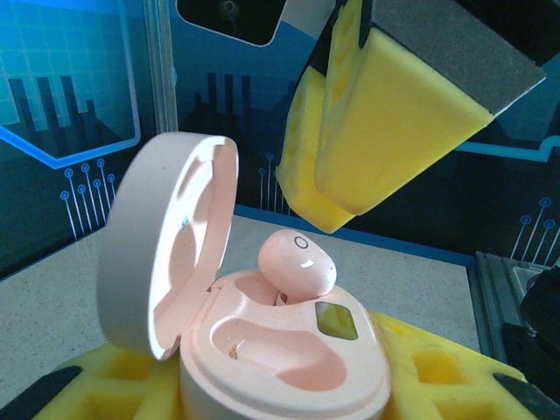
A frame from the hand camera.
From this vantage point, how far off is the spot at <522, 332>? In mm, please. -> 467
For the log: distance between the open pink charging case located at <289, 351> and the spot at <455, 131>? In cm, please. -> 5.8
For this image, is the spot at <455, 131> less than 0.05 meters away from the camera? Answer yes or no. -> No
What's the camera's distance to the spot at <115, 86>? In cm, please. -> 69.6
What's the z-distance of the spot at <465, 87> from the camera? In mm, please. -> 74
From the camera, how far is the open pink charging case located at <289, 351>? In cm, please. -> 6.5
